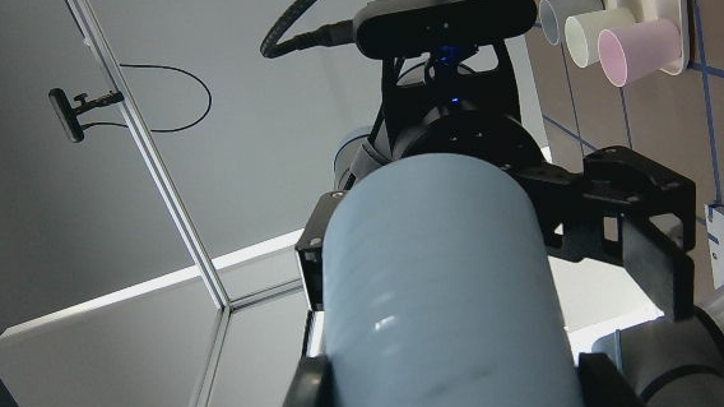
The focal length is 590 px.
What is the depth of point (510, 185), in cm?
17.5
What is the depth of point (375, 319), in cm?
14.1
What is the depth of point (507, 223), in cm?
16.0
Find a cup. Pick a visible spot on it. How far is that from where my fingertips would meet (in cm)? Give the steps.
Where the fingertips would meet: pixel (454, 384), depth: about 16.0 cm
Cup: pixel (635, 51), depth: about 73.7 cm
Ahead = object depth - fingertip depth = 73.7 - 16.0 = 57.7 cm
Right of the fingertips: about 26.9 cm
Down from the fingertips: about -20.7 cm
Distance = sqrt(ahead^2 + right^2 + down^2) = sqrt(57.7^2 + 26.9^2 + (-20.7)^2) = 66.9 cm
